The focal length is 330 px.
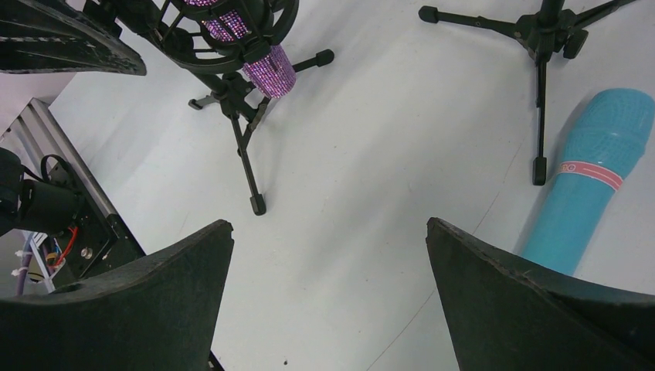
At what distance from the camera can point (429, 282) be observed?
27.3cm

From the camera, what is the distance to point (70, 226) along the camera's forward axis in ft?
1.428

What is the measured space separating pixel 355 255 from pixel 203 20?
0.217m

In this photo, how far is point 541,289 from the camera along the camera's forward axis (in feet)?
0.237

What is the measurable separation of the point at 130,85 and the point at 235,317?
1.328ft

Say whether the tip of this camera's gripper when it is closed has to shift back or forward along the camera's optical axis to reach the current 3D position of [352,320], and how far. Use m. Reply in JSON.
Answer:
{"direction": "forward", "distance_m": 0.137}

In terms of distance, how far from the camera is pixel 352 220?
314 millimetres

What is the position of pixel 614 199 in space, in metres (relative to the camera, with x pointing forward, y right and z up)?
(0.244, 0.211, -0.009)

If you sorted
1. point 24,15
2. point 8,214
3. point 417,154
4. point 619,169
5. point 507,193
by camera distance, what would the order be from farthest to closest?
point 8,214, point 417,154, point 507,193, point 619,169, point 24,15

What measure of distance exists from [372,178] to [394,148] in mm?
35

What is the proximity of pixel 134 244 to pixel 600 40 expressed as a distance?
528 mm

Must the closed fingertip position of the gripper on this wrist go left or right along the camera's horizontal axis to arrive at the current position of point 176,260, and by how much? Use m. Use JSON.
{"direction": "left", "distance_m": 0.044}

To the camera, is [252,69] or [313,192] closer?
[252,69]

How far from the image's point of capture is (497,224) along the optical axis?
26.8cm

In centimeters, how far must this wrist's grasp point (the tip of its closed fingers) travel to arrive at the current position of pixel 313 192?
19.0

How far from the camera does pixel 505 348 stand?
8.4 cm

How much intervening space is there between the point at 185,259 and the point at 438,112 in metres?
0.276

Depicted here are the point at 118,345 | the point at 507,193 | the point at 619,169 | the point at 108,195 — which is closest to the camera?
the point at 118,345

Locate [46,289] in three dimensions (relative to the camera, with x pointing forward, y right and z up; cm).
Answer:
(43.4, -37.5, -13.5)

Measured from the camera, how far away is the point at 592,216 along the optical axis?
22.1 centimetres

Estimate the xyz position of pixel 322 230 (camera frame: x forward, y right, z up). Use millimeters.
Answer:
(322, -8, -42)

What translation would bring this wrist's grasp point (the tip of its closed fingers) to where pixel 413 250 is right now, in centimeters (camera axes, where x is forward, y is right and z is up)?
(13.6, 7.2, -3.8)

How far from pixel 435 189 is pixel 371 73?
14.7 centimetres

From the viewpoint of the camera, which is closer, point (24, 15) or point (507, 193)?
point (24, 15)

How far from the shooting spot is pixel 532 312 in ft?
0.238

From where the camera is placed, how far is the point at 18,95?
0.594m
